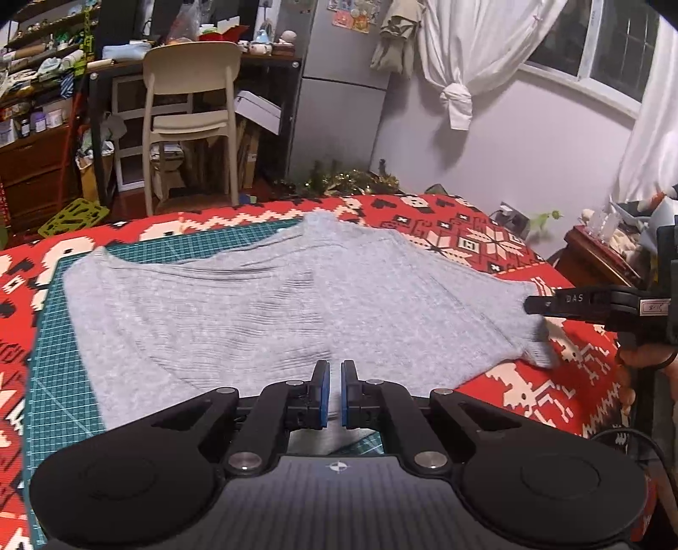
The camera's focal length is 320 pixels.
Operator: Could you estimate how far point (603, 398) is from the camera (inches)? Format: JSON
Robot: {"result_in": 9.0}
Operator: Could you estimate how far point (418, 359) is from the camera (inches)? Format: JSON
Robot: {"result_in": 9.0}
Operator: Could you estimate how far point (219, 147) is from the camera (inches)? Format: JSON
Robot: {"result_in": 50.1}
Operator: Could you estimate how far point (104, 191) is from the camera (inches)? Format: JSON
Robot: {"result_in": 42.7}
Operator: Could you estimate how far point (440, 34) is from the camera (inches)? Format: JSON
Robot: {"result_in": 39.6}
Operator: Could you estimate how far point (498, 74) is from the camera (inches)? Format: JSON
Robot: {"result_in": 35.8}
Operator: From the camera, how far is point (425, 128) (inches)? Format: JSON
Robot: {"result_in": 54.9}
